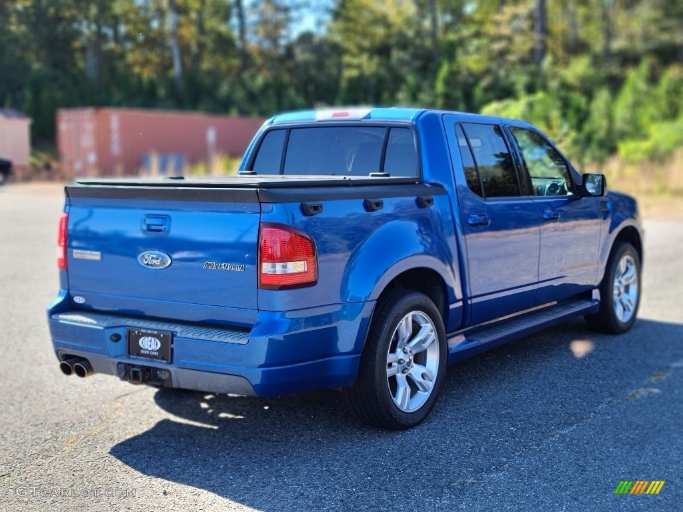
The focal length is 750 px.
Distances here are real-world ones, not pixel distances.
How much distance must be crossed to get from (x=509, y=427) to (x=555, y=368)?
142 centimetres

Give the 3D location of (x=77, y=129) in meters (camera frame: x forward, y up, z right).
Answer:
(32.28, 5.47, -11.38)

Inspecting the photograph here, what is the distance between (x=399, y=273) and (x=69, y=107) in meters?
43.0

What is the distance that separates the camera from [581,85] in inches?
1676

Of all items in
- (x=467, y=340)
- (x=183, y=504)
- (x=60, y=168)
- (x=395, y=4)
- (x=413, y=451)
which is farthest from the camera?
(x=395, y=4)

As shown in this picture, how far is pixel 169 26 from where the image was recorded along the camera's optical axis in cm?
5753

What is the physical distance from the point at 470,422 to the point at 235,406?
155 cm

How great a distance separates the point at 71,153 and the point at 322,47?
2868 cm

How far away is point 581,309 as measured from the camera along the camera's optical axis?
6.31m

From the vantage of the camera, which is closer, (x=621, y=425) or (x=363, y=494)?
(x=363, y=494)

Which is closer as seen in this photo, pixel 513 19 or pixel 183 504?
pixel 183 504

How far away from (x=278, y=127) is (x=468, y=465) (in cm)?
300

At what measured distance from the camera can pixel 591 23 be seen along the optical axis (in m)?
59.5

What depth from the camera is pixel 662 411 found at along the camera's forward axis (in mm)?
4879

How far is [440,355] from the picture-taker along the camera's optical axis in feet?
15.5

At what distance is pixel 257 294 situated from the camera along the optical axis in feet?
12.7

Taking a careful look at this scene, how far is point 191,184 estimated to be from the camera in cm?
420

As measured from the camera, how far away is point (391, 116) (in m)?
5.13

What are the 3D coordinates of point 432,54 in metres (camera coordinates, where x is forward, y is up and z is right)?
(52.78, 14.19, 6.40)

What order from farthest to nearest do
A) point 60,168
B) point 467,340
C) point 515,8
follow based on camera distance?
point 515,8
point 60,168
point 467,340

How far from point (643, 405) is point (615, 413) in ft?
1.00

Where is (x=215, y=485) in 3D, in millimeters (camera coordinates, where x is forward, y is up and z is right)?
(3754, -1146, -629)

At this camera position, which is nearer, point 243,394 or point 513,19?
point 243,394
